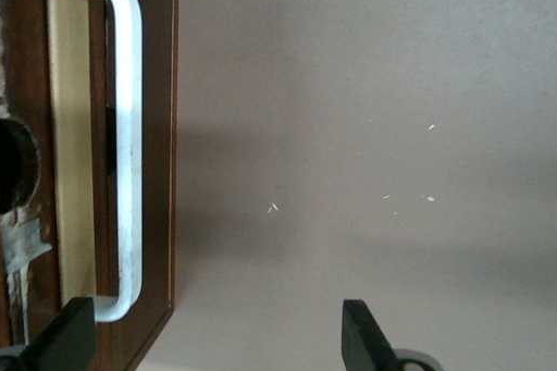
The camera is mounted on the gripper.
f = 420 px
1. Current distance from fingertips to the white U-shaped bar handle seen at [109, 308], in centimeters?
7.5
